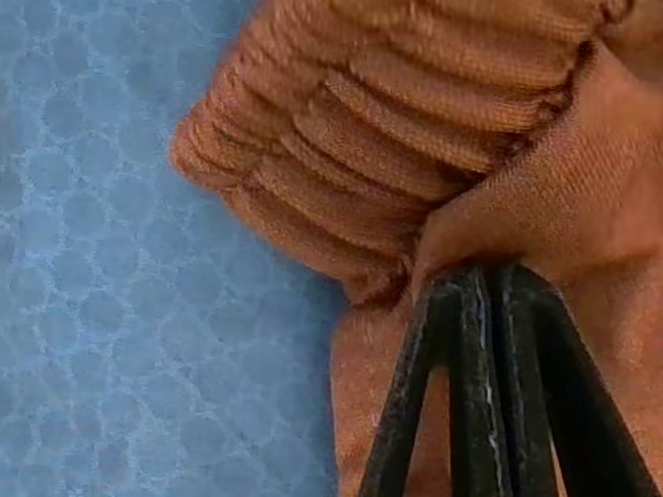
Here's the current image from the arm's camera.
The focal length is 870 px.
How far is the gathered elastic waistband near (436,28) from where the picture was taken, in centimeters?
11
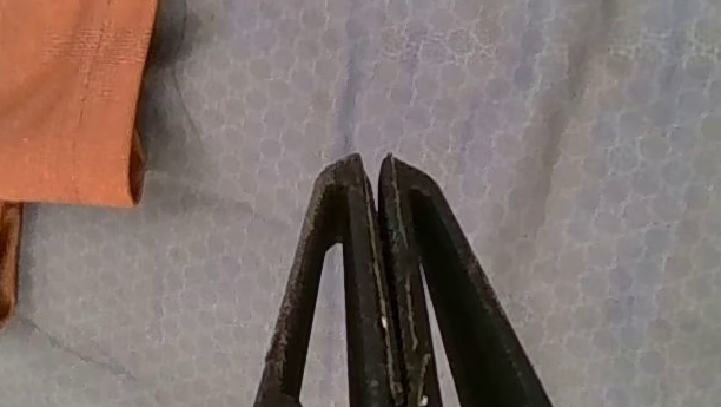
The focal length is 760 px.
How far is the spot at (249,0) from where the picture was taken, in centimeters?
22
